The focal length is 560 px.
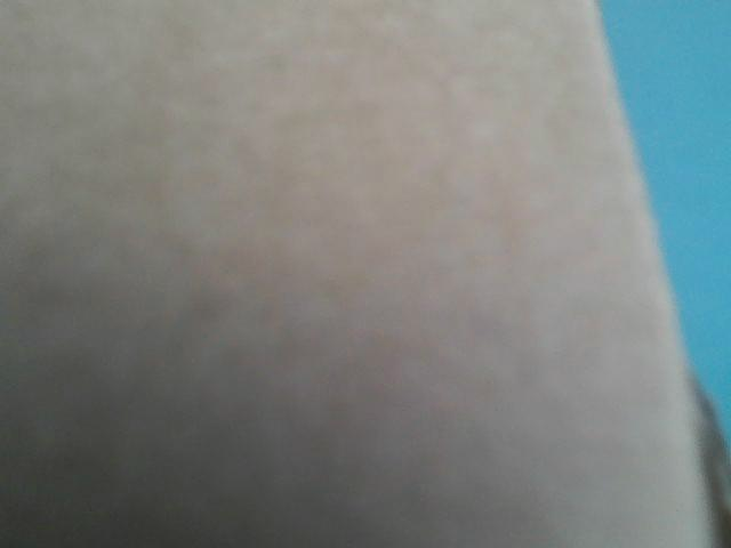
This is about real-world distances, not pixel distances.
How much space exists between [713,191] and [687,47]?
0.06 metres

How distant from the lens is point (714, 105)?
0.22 m

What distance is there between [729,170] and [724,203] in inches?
0.51

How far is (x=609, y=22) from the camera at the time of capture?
21.6cm

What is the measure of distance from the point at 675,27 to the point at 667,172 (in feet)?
0.18

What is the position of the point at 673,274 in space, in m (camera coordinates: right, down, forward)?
(0.122, 0.011, 0.225)

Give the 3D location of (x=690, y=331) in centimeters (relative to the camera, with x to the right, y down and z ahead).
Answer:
(13.0, 3.4, 22.7)

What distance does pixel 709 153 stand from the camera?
0.721ft

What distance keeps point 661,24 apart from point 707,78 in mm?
27

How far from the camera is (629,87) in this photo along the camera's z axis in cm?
21.8

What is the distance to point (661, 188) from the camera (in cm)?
22.2

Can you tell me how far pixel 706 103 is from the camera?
0.22 meters

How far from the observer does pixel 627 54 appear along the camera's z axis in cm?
21.7

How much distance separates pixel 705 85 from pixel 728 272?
73 millimetres

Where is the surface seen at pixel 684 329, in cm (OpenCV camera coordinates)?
(12.8, 3.3, 22.7)

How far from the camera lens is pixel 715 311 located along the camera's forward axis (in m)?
0.23

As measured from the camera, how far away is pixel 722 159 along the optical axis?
0.722ft
